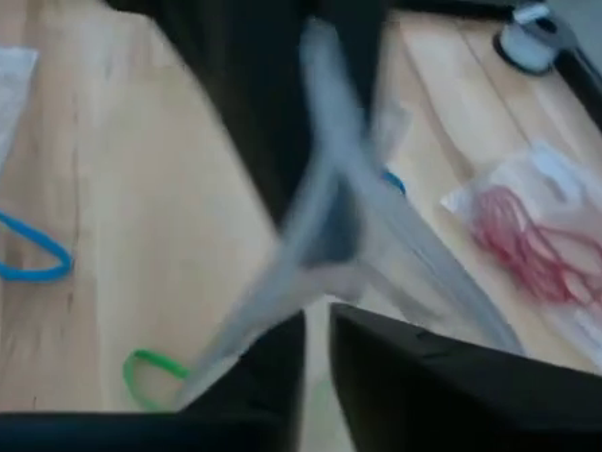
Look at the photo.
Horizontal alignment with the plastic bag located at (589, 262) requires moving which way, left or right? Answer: Right.
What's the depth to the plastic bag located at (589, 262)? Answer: 0.320 metres.
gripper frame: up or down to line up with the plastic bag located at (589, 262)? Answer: Down.
